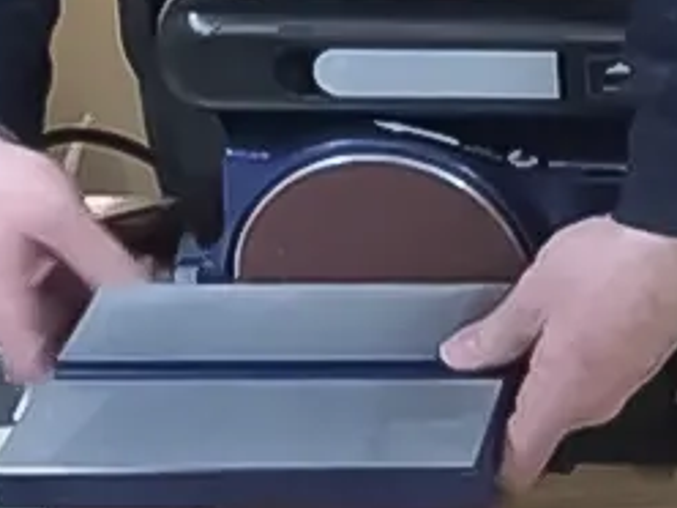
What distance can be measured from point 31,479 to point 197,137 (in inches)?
9.6

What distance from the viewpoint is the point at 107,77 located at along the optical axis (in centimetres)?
205

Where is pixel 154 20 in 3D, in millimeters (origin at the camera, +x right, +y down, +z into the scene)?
(-64, -81, 913)

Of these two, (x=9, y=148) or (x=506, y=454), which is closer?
(x=506, y=454)

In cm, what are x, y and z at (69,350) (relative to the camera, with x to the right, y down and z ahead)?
(-8, 3, 77)

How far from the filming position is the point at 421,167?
0.79m

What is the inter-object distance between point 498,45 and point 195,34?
0.09 m

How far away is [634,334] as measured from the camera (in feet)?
2.39

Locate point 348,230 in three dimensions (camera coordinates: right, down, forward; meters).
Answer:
(0.00, -0.01, 0.81)

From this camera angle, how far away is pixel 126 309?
793mm

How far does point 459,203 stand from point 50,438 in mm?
147

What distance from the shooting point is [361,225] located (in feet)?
2.65

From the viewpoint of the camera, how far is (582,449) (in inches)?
33.5

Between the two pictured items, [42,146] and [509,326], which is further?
[42,146]

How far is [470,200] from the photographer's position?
0.79 meters

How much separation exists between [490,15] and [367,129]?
0.06m

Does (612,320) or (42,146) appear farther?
(42,146)

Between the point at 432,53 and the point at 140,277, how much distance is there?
15cm

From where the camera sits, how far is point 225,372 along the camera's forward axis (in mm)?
758

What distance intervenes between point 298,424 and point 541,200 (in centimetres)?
11

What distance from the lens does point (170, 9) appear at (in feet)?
2.60
